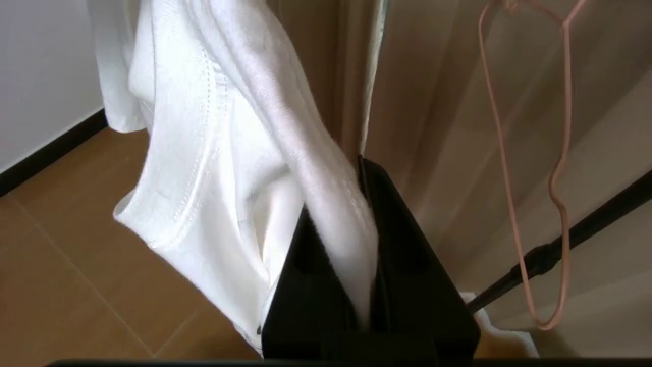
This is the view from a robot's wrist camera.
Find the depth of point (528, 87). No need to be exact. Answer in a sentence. Its depth is about 52 cm.
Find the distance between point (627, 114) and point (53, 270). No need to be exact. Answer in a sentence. The distance is about 157 cm.
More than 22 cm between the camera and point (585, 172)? Yes.
